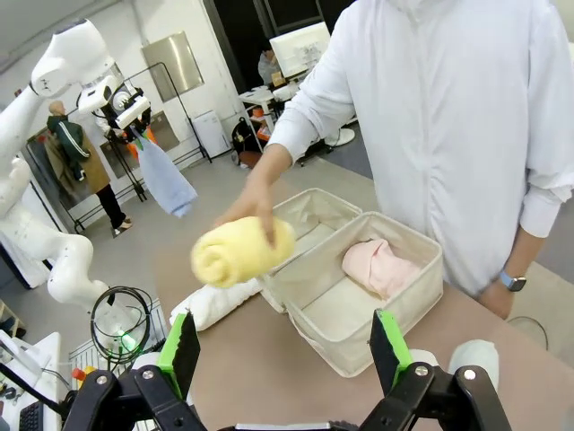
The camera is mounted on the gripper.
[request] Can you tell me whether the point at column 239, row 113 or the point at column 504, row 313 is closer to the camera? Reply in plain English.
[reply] Of the point at column 239, row 113 and the point at column 504, row 313, the lower depth value goes to the point at column 504, row 313.
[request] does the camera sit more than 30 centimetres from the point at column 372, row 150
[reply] Yes
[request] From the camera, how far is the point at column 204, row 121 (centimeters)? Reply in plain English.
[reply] The picture puts the point at column 204, row 121 at a depth of 411.7 centimetres.
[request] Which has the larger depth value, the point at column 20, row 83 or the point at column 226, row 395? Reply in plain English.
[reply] Checking the point at column 20, row 83 against the point at column 226, row 395, the farther from the camera turns out to be the point at column 20, row 83.
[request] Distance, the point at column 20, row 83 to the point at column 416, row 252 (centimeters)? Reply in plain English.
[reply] The point at column 20, row 83 and the point at column 416, row 252 are 492.0 centimetres apart.
